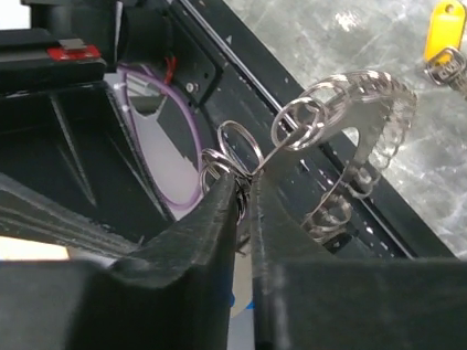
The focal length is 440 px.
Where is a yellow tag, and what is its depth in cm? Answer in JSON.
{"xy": [447, 21], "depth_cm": 29.9}
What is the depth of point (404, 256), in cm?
33.6
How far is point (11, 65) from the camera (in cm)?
15.3
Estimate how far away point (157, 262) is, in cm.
7.6
